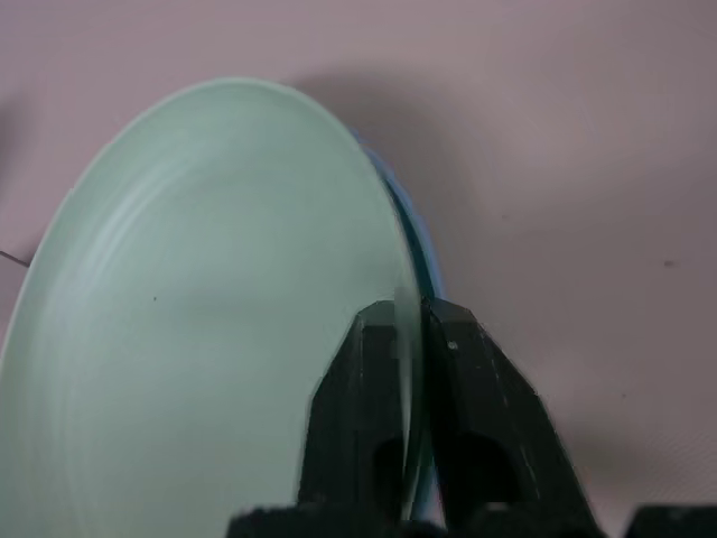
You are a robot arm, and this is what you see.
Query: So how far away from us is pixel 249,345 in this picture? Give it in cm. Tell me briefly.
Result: Maybe 14.1 cm.
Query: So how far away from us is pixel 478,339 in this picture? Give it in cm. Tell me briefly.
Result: Maybe 7.9 cm.
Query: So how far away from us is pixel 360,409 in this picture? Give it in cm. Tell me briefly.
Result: Maybe 6.6 cm.
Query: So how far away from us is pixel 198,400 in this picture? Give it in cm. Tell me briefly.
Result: Maybe 14.9 cm.
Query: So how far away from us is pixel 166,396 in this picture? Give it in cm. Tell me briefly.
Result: Maybe 15.8 cm.
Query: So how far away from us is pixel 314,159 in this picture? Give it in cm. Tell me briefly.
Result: Maybe 13.5 cm.
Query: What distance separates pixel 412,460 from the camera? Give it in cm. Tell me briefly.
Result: Roughly 7.6 cm from the viewpoint.
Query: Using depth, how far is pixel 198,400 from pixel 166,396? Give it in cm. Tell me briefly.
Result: Roughly 1.8 cm in a straight line.
